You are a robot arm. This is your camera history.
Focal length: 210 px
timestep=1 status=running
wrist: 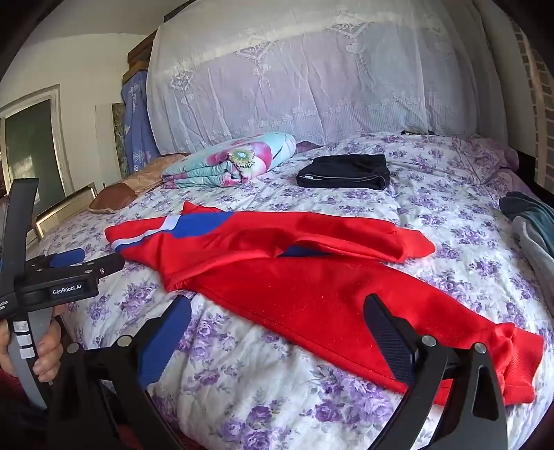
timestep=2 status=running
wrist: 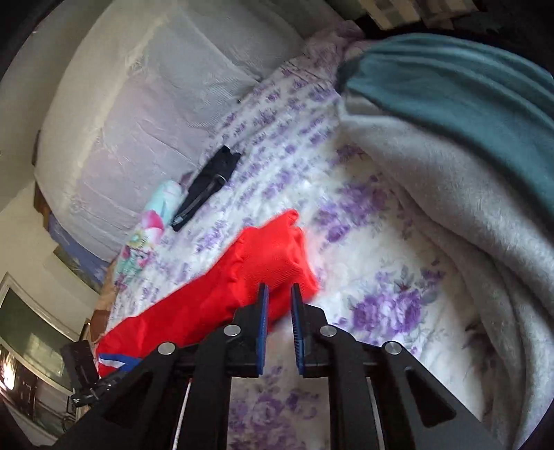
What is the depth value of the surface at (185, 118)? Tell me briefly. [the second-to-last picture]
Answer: 0.981 m or so.
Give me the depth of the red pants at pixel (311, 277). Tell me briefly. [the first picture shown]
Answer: 0.237 m, roughly.
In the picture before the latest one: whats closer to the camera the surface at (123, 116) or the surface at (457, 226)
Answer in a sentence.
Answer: The surface at (457, 226) is in front.
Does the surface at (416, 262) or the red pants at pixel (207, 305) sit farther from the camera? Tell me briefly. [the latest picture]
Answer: The red pants at pixel (207, 305), I'd say.
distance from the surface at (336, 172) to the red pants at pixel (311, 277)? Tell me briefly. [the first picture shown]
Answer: Just about 0.436 m.
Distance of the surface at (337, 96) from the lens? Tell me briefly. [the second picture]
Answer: Estimated at 0.376 m.
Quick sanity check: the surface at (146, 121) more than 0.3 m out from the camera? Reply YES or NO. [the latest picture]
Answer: YES
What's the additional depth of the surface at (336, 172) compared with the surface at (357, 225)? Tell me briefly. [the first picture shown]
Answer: Close to 0.293 m.
